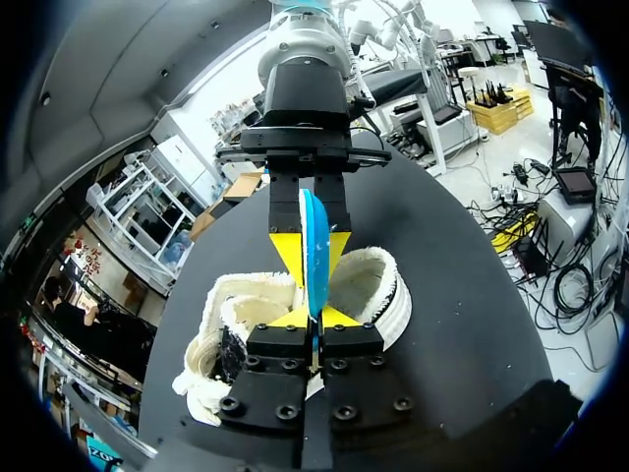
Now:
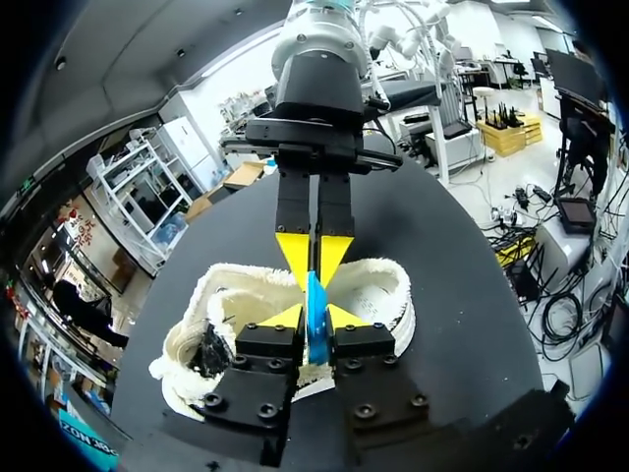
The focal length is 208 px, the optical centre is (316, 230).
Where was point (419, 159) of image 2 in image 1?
[413, 148]
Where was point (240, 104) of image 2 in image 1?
[230, 116]
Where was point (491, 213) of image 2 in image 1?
[492, 193]
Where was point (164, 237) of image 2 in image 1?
[172, 256]
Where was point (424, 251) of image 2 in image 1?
[417, 242]
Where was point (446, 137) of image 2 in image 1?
[437, 122]
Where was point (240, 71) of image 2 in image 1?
[226, 83]
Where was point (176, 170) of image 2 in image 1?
[175, 189]
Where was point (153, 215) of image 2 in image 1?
[158, 236]
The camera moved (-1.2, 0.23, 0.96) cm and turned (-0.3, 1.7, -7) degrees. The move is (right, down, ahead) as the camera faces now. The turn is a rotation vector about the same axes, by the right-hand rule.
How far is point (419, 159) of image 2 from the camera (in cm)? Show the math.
Same point in image 1: (413, 148)
Lens distortion: too large to triangulate
Estimated depth ≈ 152.1 cm
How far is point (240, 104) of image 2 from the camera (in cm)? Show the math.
Same point in image 1: (230, 116)
Lens distortion: too large to triangulate
Estimated depth ≈ 393.4 cm
